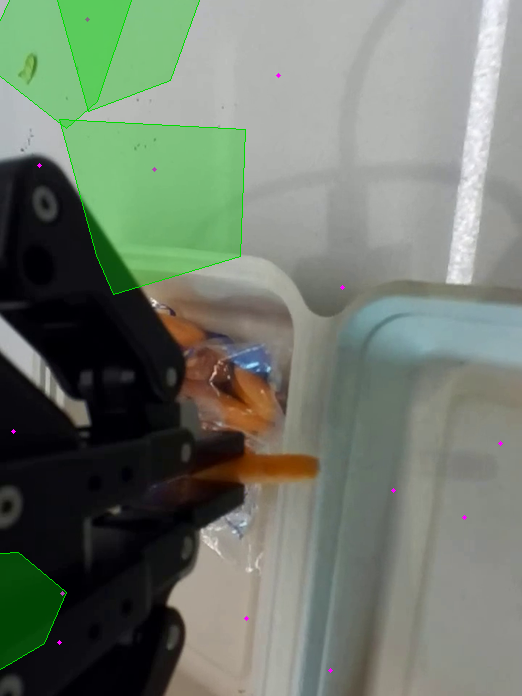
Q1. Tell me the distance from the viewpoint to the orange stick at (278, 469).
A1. Approximately 6.3 inches

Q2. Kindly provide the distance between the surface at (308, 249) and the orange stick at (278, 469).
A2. Approximately 4.1 inches

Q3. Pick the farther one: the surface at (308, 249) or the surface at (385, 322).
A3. The surface at (308, 249)

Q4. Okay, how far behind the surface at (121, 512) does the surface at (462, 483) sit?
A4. Approximately 1.9 inches

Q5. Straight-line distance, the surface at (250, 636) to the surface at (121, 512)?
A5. Approximately 6.1 inches

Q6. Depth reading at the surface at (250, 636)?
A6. Approximately 9.8 inches

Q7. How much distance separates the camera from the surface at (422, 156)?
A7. Approximately 7.7 inches

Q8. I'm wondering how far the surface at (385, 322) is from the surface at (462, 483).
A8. Approximately 2.5 inches

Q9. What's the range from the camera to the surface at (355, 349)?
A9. Approximately 6.8 inches

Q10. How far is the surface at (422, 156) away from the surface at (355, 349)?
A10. Approximately 3.1 inches

